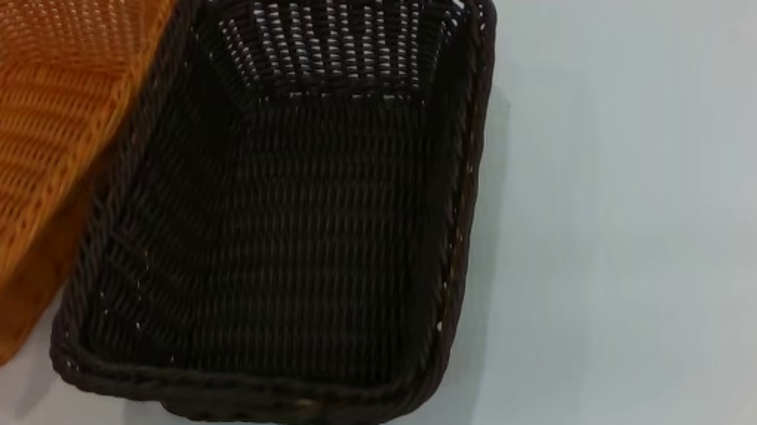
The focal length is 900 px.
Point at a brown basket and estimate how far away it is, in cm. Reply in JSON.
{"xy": [271, 267], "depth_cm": 57.0}
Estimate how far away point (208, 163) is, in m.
0.598
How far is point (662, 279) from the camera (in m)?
0.537
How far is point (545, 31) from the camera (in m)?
0.647
